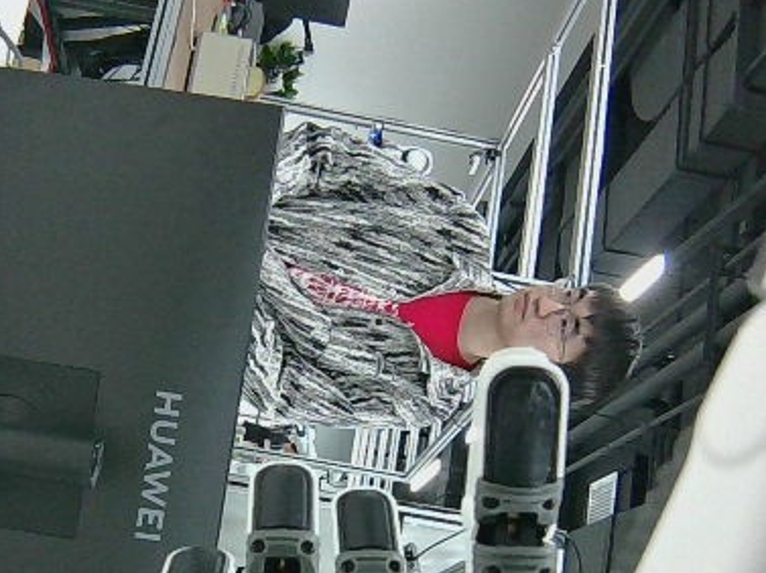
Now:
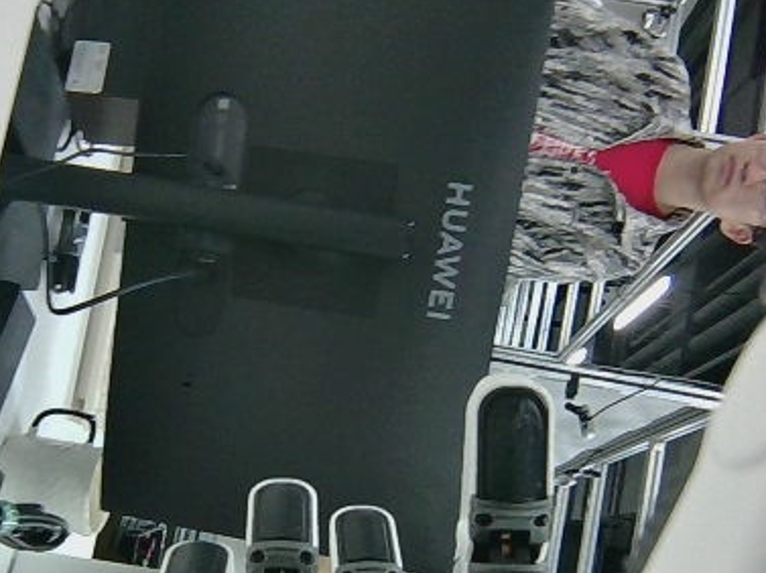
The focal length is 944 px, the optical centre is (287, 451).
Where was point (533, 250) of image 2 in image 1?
[340, 400]
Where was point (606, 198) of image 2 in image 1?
[411, 348]
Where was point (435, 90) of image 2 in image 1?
[140, 291]
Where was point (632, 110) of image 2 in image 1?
[435, 264]
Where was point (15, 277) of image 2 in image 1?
out of view
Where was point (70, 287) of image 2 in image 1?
out of view
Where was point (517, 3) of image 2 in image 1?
[226, 202]
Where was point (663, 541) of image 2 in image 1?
on the gripper
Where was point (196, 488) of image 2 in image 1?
out of view
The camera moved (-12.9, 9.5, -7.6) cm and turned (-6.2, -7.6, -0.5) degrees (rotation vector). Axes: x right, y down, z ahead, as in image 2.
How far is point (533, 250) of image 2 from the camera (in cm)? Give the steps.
In image 1: (340, 400)
Lens distortion: small
With the camera's turn undone = (340, 400) rotated by (6.2, 7.6, 0.5) degrees = (470, 296)
Parallax in x = 470 - 533 = -63 px
Pixels from centre = 470 - 287 = 183 px
Depth = (focal length × move right - pixels from centre × move ahead) / parallax = (944 × (-12.9) - 183 × (-7.6)) / (-63) = (-12177.6 - (-1390.8)) / (-63) = -10786.8 / (-63) = 171.2 cm
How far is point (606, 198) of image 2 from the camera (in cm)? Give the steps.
In image 1: (411, 348)
Lens distortion: small
With the camera's turn undone = (411, 348) rotated by (6.2, 7.6, 0.5) degrees = (546, 240)
Parallax in x = 546 - 606 = -60 px
Pixels from centre = 546 - 287 = 259 px
Depth = (focal length × move right - pixels from centre × move ahead) / parallax = (944 × (-12.9) - 259 × (-7.6)) / (-60) = (-12177.6 - (-1968.4)) / (-60) = -10209.2 / (-60) = 170.2 cm
